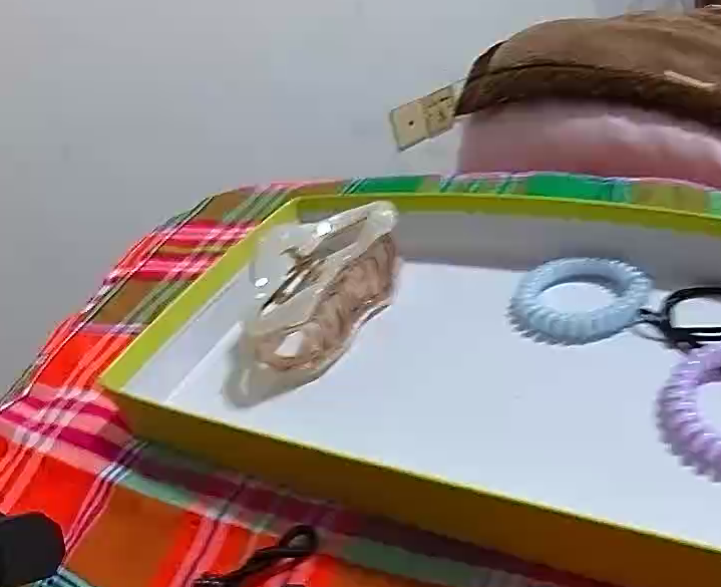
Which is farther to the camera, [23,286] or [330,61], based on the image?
[330,61]

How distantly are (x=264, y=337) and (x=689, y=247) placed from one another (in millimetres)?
173

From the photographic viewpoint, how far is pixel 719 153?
0.385 meters

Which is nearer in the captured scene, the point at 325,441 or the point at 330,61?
the point at 325,441

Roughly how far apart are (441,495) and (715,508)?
0.082 meters

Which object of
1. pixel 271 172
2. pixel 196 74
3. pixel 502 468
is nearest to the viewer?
pixel 502 468

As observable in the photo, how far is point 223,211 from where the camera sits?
1.423 feet

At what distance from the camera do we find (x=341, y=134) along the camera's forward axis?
116.8 cm

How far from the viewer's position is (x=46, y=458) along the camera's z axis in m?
0.258

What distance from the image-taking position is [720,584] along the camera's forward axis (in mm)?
116

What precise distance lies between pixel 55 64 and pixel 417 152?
75.1 centimetres

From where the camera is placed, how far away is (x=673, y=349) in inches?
8.10

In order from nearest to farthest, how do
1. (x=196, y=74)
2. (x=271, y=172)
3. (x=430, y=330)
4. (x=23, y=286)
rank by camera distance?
(x=430, y=330)
(x=23, y=286)
(x=196, y=74)
(x=271, y=172)

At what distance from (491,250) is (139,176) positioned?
2.616ft

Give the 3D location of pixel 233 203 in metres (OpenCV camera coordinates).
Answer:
(-0.092, -0.068, 0.443)

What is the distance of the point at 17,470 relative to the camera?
25.9 cm

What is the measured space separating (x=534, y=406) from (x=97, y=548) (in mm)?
171

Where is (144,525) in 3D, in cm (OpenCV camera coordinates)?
(-8.2, 8.2, 21.0)

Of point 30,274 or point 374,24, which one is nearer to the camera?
point 30,274

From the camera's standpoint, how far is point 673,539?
0.380 ft

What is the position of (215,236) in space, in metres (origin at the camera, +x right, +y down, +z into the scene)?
(-0.095, -0.040, 0.402)

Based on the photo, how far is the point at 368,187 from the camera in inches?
15.42

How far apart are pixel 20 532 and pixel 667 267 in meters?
0.251
